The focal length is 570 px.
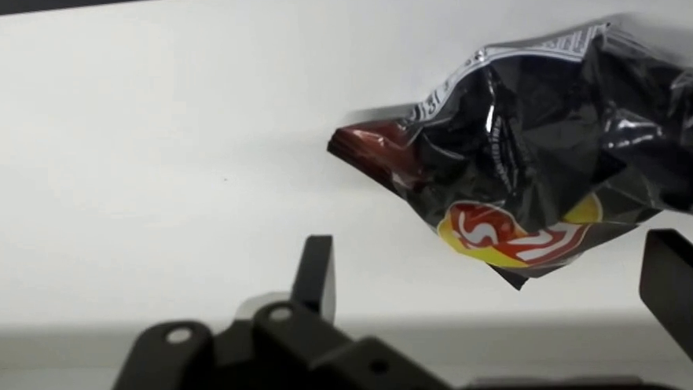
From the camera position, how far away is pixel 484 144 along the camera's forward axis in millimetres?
176

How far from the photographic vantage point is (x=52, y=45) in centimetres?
19.5

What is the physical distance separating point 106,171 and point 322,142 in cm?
9.8

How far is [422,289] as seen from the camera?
32.3 centimetres

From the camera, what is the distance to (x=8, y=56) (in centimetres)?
20.0

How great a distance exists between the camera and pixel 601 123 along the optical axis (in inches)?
5.49

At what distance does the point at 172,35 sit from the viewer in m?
0.187

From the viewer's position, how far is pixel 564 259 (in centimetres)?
20.5

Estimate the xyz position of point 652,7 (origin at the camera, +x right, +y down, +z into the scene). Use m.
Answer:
(0.090, -0.055, 0.163)

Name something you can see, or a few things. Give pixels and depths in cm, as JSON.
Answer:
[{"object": "black packet", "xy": [539, 140], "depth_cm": 15.3}]

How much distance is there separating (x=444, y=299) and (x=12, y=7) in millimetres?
248

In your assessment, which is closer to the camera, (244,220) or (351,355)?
(351,355)

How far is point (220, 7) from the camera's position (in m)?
0.177

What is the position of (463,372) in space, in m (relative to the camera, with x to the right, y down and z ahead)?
(0.087, 0.132, 0.424)

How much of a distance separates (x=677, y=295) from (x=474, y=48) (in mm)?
93

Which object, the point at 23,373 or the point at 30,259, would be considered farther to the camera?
the point at 23,373

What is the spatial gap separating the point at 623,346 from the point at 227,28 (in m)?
0.325

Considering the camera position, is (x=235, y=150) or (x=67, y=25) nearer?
(x=67, y=25)
